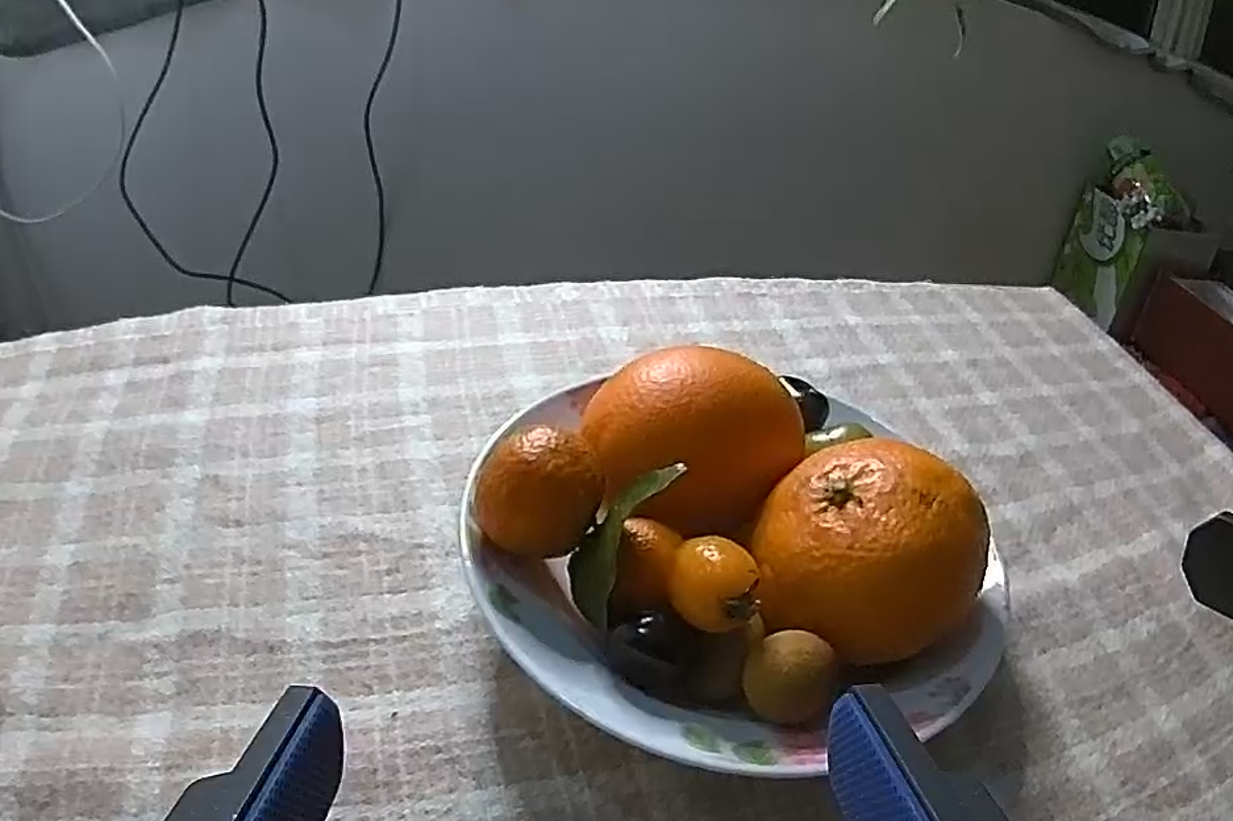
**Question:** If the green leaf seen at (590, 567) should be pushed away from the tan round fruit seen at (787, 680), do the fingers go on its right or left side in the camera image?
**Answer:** Right

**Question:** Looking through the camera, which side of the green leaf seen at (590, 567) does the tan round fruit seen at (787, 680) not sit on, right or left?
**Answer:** Left

